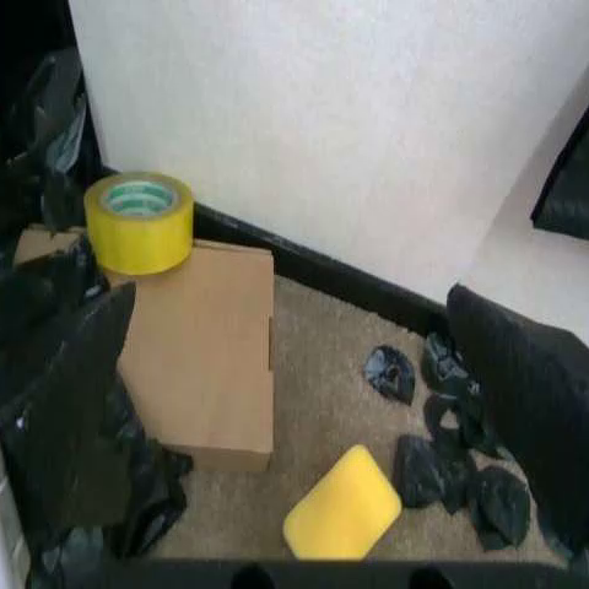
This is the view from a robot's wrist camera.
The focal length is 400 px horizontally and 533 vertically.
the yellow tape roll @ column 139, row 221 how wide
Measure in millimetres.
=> 114mm
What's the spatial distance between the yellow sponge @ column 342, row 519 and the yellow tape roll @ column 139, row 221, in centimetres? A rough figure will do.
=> 31cm
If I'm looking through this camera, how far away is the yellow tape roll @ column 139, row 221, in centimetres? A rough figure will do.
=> 41cm
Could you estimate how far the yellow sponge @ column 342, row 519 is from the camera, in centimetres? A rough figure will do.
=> 40cm
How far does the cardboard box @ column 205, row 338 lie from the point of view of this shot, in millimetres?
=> 431mm
